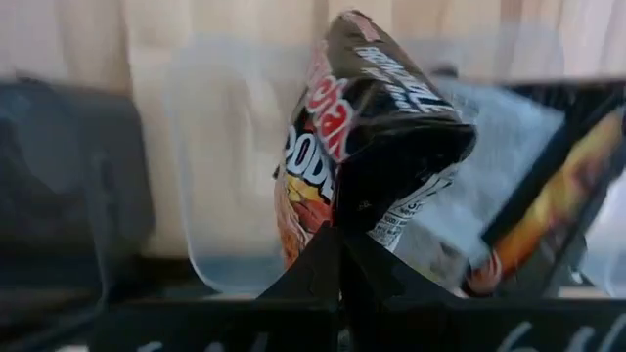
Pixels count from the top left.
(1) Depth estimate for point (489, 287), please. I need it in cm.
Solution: 14.3 cm
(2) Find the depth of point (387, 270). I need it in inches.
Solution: 2.7 in
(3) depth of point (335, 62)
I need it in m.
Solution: 0.125 m
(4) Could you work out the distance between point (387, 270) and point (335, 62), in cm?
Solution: 8.6 cm
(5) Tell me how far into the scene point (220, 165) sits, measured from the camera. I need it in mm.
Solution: 244 mm
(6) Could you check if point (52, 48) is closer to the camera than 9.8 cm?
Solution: No
